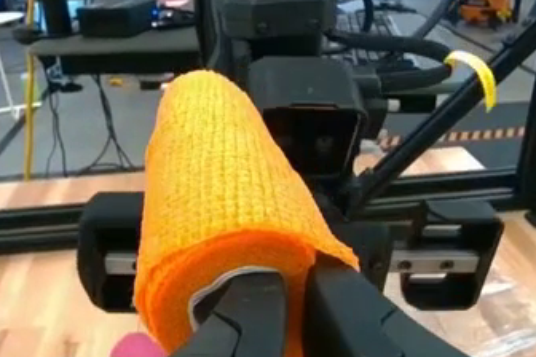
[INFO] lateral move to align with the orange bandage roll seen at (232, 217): 0.012 m to the left.
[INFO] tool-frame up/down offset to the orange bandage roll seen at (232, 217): 0.017 m up.
